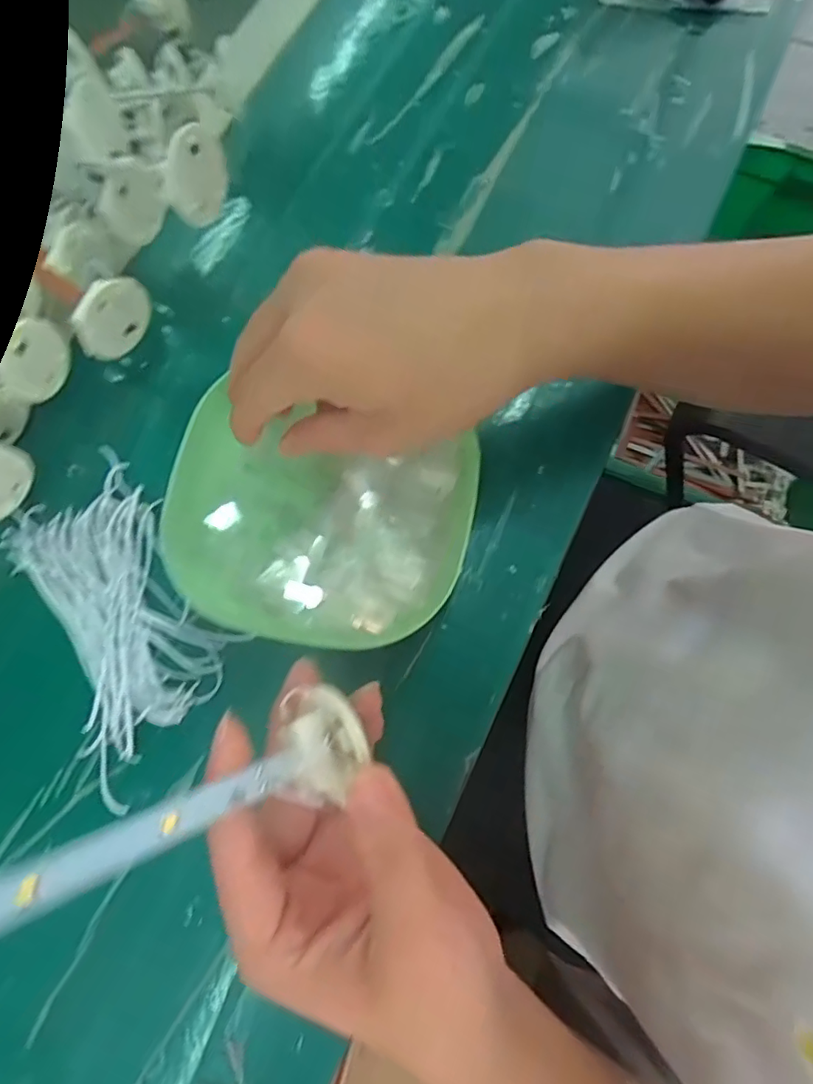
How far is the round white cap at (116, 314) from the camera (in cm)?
27.6
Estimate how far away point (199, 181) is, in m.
0.253
